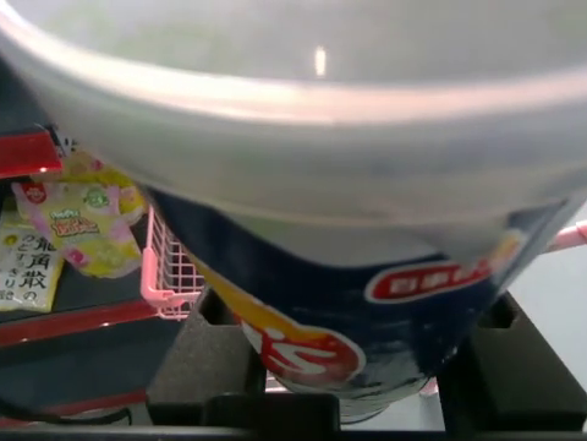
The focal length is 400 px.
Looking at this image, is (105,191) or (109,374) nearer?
(105,191)

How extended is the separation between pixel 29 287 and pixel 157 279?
13.92 inches

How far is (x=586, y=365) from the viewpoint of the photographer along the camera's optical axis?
1195 millimetres

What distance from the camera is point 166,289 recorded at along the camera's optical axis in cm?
58.2

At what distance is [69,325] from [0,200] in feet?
1.100

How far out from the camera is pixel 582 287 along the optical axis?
132.9 cm

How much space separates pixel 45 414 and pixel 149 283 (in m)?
0.759

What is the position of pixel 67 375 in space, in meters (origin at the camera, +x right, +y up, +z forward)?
(-0.602, -0.414, 1.110)

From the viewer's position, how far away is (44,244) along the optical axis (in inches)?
31.85

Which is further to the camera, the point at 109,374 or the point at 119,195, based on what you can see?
the point at 109,374

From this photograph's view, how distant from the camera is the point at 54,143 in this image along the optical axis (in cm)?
42.8

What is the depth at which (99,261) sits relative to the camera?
757 millimetres

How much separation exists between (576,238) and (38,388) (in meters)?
1.258

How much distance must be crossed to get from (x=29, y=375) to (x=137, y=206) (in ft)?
2.417

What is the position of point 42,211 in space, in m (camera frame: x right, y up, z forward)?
(-0.416, 0.015, 0.690)

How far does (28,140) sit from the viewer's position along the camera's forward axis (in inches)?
16.57

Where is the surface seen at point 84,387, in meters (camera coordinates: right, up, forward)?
(-0.550, -0.441, 1.095)

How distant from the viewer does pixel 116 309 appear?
772 millimetres

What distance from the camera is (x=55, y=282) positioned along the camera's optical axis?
778 mm

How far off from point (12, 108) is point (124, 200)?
26.9 centimetres
